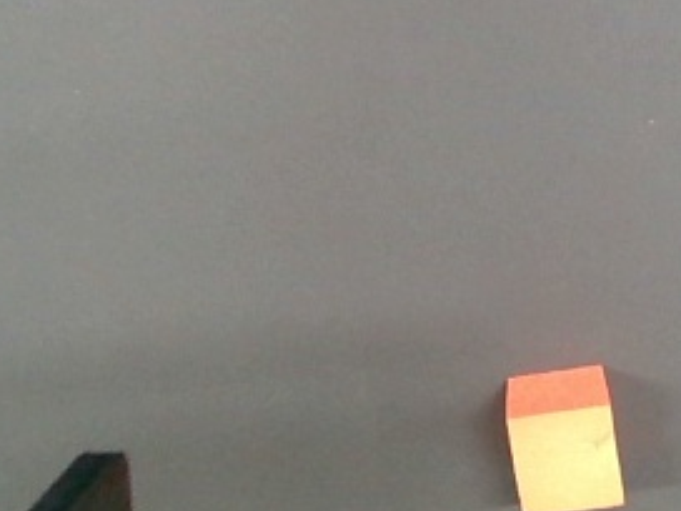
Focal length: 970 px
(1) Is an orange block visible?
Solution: Yep.
